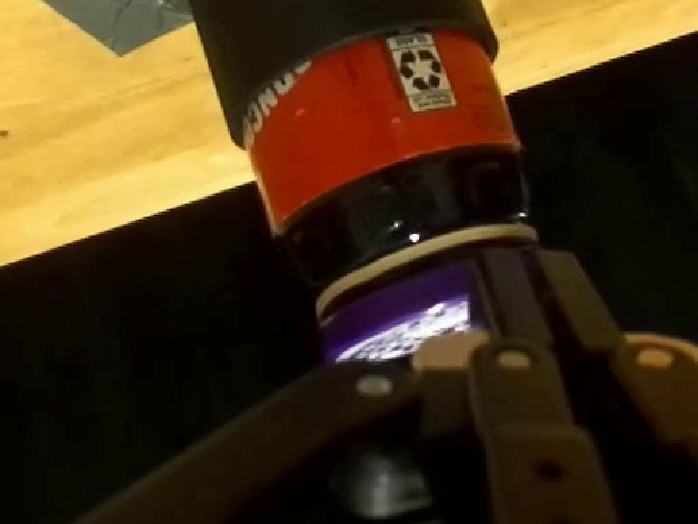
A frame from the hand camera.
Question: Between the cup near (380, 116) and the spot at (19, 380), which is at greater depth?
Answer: spot at (19, 380)

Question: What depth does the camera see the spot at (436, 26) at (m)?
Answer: 0.247

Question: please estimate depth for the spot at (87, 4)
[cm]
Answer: 31.2

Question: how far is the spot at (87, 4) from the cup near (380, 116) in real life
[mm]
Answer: 129

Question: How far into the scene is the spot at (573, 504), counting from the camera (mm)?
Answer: 94

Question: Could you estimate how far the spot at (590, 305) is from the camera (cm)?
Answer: 14.7

